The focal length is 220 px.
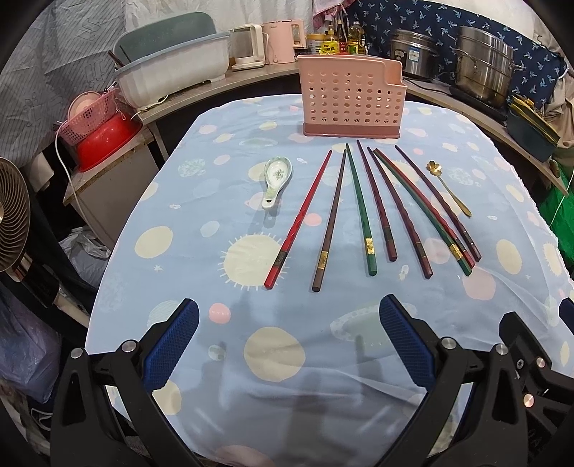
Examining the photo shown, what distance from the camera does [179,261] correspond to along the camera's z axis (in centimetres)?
22.1

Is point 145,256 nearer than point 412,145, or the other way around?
point 145,256

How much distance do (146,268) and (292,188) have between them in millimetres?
207

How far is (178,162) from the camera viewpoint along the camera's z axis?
363mm

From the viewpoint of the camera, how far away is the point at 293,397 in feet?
0.431

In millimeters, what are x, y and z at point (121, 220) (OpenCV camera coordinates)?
(-573, -45, 608)

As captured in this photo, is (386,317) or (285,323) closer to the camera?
(386,317)

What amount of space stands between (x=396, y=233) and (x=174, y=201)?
29.6 cm

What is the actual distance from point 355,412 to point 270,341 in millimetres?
91

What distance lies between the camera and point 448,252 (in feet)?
0.646

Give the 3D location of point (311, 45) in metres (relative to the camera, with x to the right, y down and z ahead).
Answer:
(0.132, -1.020, 0.877)

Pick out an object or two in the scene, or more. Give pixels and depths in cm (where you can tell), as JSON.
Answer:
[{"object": "white ceramic spoon", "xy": [274, 181], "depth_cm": 28.9}, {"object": "dish rack", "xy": [172, 71], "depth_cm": 48.7}, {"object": "pink perforated utensil holder", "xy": [350, 96], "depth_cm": 30.4}, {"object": "fan", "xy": [14, 215]}, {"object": "blue patterned tablecloth", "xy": [280, 366], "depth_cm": 14.9}, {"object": "pink basket", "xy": [89, 121]}]

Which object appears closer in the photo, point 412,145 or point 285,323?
point 285,323

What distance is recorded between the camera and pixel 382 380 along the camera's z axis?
0.131 metres

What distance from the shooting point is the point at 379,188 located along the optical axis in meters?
0.270

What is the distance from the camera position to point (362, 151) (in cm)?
32.6

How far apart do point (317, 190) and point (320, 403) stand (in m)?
0.233

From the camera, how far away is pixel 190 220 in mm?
262
